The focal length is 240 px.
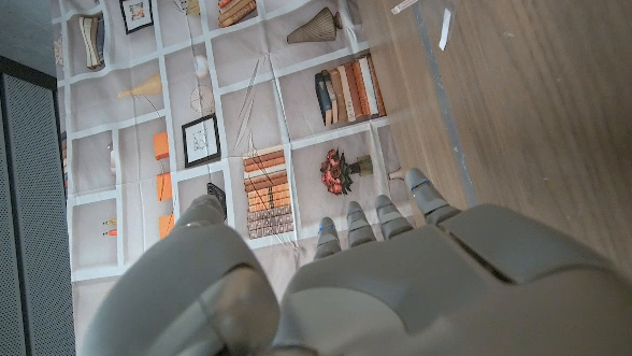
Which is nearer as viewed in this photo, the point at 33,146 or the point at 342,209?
the point at 342,209

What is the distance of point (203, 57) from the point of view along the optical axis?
0.634m

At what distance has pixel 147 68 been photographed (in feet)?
2.173

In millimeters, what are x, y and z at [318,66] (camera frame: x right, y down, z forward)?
(7, -244, 574)

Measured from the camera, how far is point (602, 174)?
110 mm

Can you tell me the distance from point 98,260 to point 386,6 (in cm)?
81.6

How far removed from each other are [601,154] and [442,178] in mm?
189

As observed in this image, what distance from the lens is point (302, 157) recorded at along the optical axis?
1.804 ft

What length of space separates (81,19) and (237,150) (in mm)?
651

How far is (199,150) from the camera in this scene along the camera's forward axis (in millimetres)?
598

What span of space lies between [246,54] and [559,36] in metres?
0.618

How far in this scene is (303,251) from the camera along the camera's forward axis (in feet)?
1.708

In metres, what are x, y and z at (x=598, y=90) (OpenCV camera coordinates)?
(0.123, -0.035, 0.104)

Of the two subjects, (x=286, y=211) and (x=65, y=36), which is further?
(x=65, y=36)

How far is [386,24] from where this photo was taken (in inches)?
14.84

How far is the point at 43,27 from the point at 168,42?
0.951m

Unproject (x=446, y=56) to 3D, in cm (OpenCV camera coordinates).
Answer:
(12.1, -10.3, 22.2)

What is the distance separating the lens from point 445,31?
21.4 cm

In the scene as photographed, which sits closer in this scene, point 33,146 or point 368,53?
point 368,53

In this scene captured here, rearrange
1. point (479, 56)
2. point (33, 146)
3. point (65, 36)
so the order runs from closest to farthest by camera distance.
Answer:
point (479, 56) < point (65, 36) < point (33, 146)

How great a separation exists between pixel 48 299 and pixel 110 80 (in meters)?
1.073

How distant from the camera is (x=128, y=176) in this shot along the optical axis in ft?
2.045

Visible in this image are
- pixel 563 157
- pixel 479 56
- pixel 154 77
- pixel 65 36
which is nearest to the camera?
pixel 563 157
